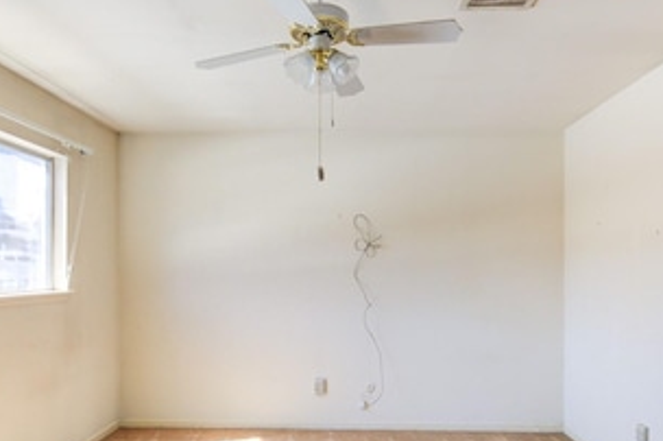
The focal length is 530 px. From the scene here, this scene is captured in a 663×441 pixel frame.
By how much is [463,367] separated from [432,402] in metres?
0.37

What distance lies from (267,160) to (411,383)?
2.10 metres

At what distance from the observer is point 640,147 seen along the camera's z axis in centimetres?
314

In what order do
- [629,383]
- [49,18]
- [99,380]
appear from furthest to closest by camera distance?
1. [99,380]
2. [629,383]
3. [49,18]

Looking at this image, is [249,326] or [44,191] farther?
[249,326]

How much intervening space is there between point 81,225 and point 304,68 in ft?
7.73

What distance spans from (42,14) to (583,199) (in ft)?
11.4

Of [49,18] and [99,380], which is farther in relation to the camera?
[99,380]

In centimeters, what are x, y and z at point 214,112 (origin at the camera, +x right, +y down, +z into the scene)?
(-81, -71, 377)

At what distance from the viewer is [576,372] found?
387cm

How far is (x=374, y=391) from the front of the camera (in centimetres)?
409

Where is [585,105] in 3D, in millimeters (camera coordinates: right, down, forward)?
(1676, -726, 3624)

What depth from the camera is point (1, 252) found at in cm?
300

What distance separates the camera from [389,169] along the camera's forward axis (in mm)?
4273

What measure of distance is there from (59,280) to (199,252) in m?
1.06

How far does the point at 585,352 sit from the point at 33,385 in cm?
363

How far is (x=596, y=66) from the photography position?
293cm

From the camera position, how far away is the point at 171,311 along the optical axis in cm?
420

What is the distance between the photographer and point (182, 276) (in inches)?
167

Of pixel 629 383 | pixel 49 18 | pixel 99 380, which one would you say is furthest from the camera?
pixel 99 380

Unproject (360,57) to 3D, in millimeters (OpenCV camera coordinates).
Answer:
(146, -800, 2799)

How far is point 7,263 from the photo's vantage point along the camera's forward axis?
3055mm

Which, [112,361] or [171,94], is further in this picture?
[112,361]
